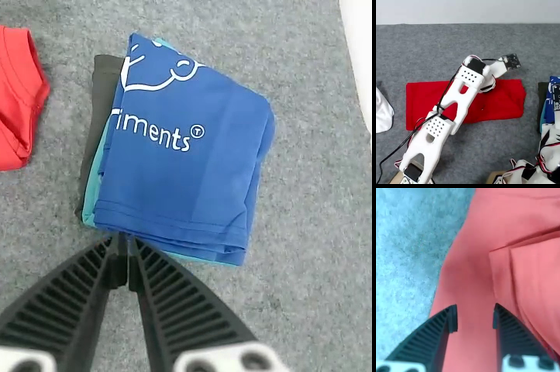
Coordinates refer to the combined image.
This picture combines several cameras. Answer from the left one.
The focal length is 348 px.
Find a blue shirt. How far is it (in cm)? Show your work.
Position in the image: (181, 154)
Edges: (104, 129), (259, 174)
Size in pixels = √((259 - 104)² + (174 - 129)²) = 161 px
True size ≈ 14.0 cm
Distance = focal length × true size / size in pixels = 348 × 14.0 / 161 = 30.3 cm
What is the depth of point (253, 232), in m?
0.37
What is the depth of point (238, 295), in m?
0.35
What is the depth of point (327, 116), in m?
0.45
